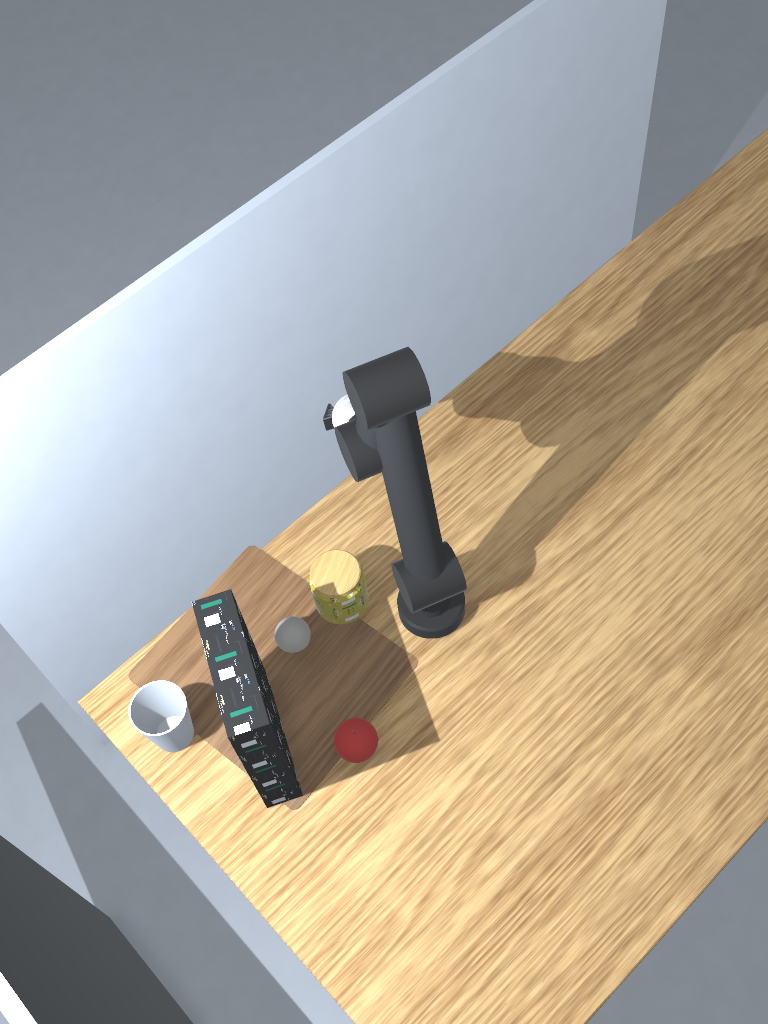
Verify: the box at pixel (246, 698) has smaller depth from the camera than the cup at pixel (162, 715). (yes/no) Yes.
Report the point-to-point distance between the box at pixel (246, 698) and the ball at pixel (292, 634). 0.32 meters.
In three-dimensional space, how far apart are point (282, 770) and the cup at pixel (162, 715)? 0.27 meters.
Give me the range from the camera to the jar at pixel (338, 586). 1.75 meters.
